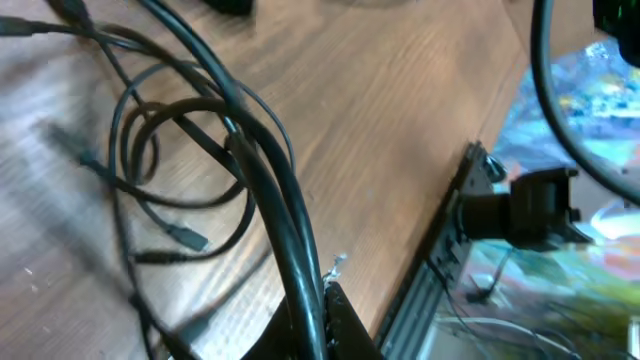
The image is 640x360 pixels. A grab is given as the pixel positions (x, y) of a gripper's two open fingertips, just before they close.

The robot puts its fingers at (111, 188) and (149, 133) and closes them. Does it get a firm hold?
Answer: Yes

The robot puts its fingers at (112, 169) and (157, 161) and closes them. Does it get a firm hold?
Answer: Yes

